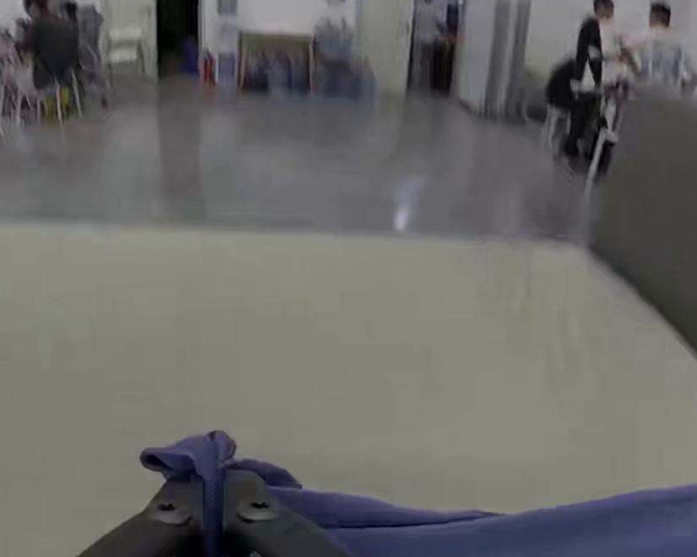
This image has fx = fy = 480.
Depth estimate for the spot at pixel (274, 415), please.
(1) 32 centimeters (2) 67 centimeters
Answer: (2)
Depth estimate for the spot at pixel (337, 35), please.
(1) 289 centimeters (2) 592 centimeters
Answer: (2)
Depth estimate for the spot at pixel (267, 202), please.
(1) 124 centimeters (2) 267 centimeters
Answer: (2)
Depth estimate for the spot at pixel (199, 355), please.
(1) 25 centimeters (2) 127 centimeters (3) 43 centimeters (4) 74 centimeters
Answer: (4)
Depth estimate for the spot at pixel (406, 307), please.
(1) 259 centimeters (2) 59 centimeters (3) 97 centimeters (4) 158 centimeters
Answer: (3)
